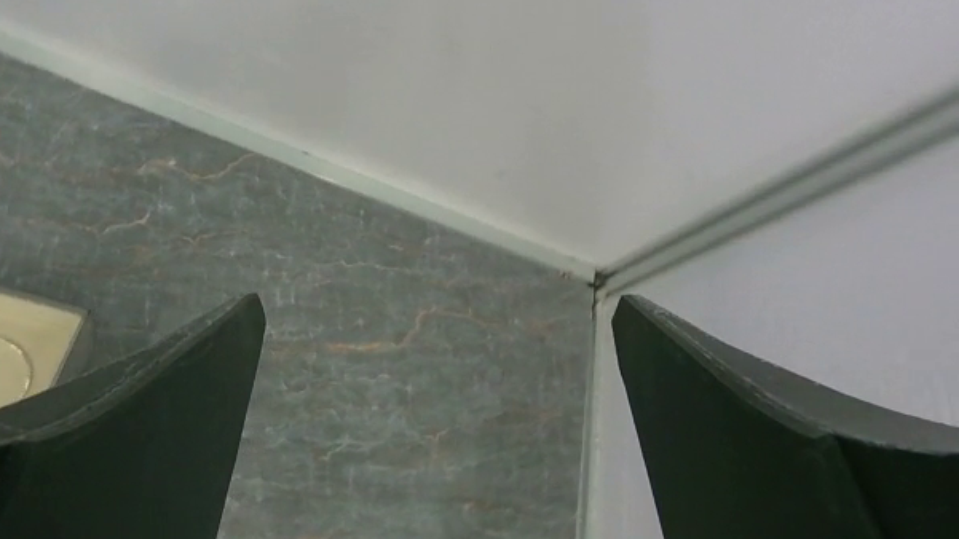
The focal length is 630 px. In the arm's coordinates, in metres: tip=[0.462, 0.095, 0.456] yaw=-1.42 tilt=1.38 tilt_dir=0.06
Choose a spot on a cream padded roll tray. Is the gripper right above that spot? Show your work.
Cream padded roll tray: pixel (7, 343)
Where the gripper would land: (210, 481)
Offset right in the image ≈ -0.151 m
Offset up in the image ≈ 0.071 m
Image right, in the arm's axes = (cos(yaw), sin(yaw)) = (cos(-1.42), sin(-1.42)) = (0.150, -0.989)
Image up, in the arm's axes = (-sin(yaw), cos(yaw)) = (0.989, 0.150)
Move = offset right × image right + offset up × image up = -0.151 × (0.150, -0.989) + 0.071 × (0.989, 0.150) = (0.048, 0.160) m
New position = tip + move = (0.462, 0.095) + (0.048, 0.160) = (0.510, 0.255) m
Distance to move = √(0.048² + 0.160²) = 0.167 m
Lined up (within 0.02 m)? 0.167 ≥ 0.02, so no
